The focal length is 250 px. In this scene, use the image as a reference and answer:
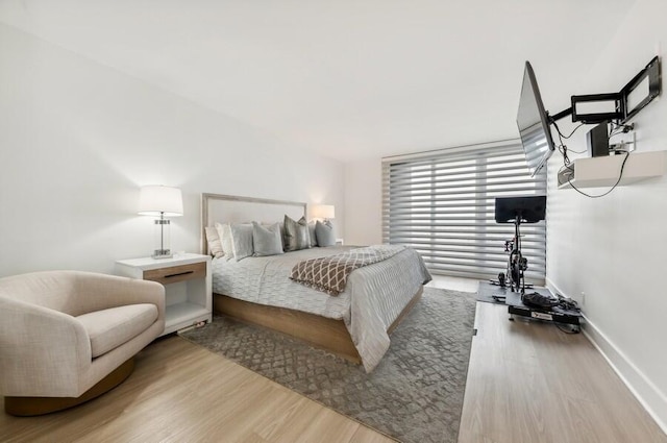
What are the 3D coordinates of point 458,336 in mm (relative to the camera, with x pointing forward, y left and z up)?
(2311, -1158, -1066)

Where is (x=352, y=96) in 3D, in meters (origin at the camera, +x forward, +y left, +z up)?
(2.81, -0.22, 1.41)

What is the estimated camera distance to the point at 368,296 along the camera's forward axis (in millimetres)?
1856

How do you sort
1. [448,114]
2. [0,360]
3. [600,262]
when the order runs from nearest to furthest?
[0,360] → [600,262] → [448,114]

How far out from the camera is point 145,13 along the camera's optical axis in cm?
172

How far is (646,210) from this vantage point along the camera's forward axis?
4.87ft

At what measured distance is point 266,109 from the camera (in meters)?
3.15

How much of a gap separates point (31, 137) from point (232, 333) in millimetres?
2250

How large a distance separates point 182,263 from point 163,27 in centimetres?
192

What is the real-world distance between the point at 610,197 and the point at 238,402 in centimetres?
303

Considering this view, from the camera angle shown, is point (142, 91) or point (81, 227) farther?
point (142, 91)

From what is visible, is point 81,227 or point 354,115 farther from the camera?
point 354,115

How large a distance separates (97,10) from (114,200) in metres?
1.47

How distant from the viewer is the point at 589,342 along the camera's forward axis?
85.4 inches

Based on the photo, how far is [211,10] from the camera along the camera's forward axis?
66.4 inches

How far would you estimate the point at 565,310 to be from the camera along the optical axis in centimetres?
250

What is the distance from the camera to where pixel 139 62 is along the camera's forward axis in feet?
7.35

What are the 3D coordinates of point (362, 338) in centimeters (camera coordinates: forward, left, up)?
(175, -20, -82)

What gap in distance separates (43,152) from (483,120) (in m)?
4.74

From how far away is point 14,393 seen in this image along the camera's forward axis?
130 cm

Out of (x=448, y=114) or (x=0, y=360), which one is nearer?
(x=0, y=360)

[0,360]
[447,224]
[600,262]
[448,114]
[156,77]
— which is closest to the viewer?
[0,360]

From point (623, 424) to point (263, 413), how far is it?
1918 mm
